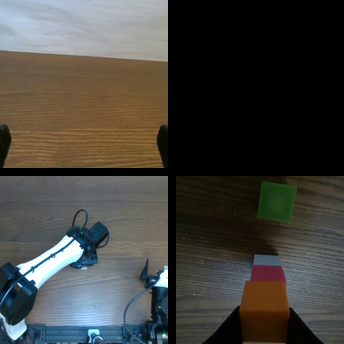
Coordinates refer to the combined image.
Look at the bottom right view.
Check whether the distance from the camera to the orange cube @ column 265, row 309 exceeds 50 millimeters.
=> Yes
If I'm looking through this camera, how far away is the point at column 235, row 264, in millimeters? Leave out the unit.
=> 159
Please verify whether the lens is less than 260 millimeters from the point at column 261, row 226.
=> Yes
is the point at column 184, row 190 nearer to camera compared to the point at column 291, row 287
=> Yes
Distance of the point at column 264, row 190 from the lens, in millimeters? Leave out the unit.
=> 109
What's the length of the vector from the point at column 264, row 190 to the orange cube @ column 265, row 309, in millimeters? Leave out the unit.
=> 82
